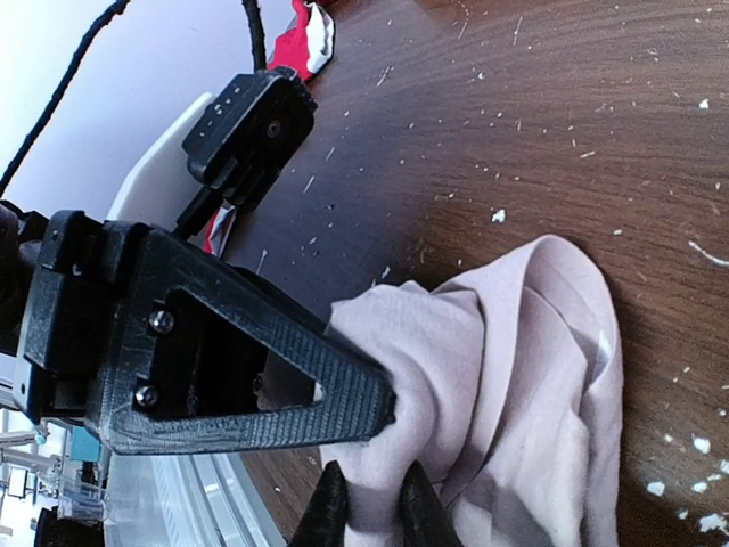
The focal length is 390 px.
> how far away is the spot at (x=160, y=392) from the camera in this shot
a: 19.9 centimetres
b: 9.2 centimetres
b: 9.2 centimetres
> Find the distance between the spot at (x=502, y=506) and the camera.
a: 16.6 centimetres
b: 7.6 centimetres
b: 7.6 centimetres
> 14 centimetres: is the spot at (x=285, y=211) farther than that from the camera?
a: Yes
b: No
a: Yes
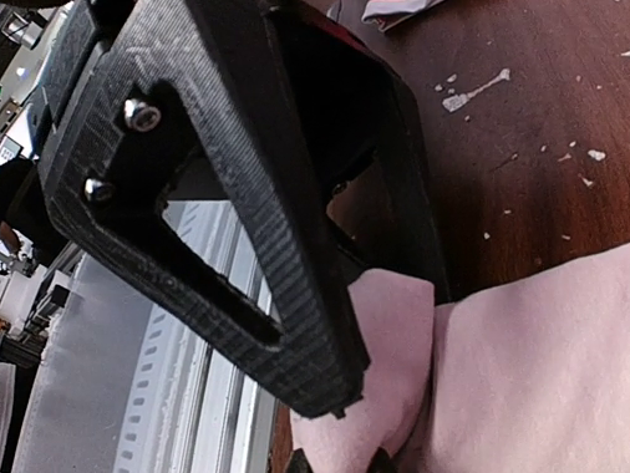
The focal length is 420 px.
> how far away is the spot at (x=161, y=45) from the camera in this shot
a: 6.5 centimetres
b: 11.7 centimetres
a: 6.5 centimetres
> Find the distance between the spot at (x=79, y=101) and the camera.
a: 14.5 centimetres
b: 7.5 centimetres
b: 7.5 centimetres
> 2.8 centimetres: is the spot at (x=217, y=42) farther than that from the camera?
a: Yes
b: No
a: Yes
